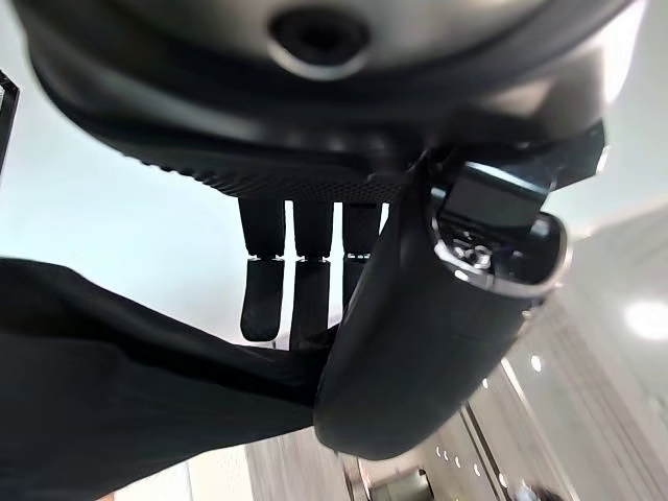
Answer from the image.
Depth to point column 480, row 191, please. 0.063 m
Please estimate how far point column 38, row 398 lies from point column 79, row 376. 0.017 m
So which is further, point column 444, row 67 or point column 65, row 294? point column 65, row 294
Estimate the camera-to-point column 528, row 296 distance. 0.064 m
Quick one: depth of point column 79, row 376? 0.100 m
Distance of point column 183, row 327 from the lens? 0.118 m
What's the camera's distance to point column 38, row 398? 0.100 m
